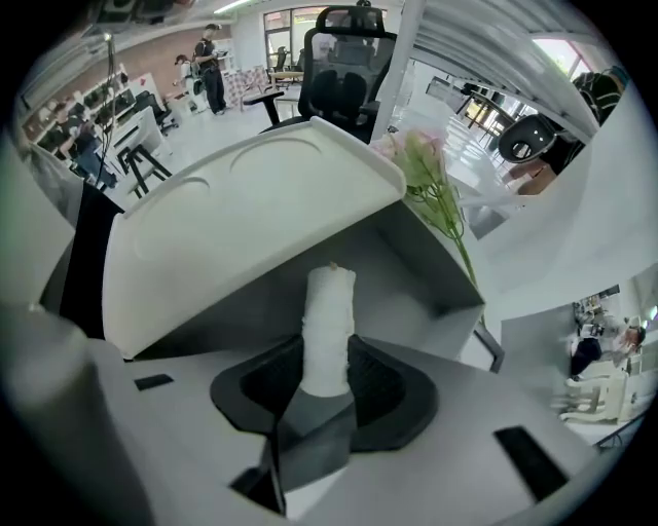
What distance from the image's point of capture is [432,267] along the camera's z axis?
0.13m

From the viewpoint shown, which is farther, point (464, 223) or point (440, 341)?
point (464, 223)

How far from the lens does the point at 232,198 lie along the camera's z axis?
99 mm

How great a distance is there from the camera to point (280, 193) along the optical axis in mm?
103

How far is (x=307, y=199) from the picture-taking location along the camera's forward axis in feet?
0.33

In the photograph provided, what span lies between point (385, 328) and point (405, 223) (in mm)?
96

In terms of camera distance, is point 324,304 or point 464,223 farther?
point 464,223

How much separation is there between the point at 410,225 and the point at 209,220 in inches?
6.28

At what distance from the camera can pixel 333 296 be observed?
10.4cm

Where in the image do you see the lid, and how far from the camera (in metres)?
(236,215), 0.094 metres

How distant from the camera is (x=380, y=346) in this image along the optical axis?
0.270ft

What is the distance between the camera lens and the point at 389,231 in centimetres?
15.1

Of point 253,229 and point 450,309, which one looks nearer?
point 253,229

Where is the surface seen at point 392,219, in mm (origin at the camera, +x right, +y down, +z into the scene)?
(61, -38, 140)

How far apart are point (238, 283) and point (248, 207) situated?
5.3 centimetres

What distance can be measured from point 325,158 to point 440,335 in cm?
18.5

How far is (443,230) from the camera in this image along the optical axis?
16.8 centimetres

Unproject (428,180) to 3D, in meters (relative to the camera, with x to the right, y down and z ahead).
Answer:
(0.121, -0.096, 0.158)

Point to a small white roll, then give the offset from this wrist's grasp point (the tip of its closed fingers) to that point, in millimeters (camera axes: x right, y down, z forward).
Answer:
(330, 312), offset (8, -17, -5)
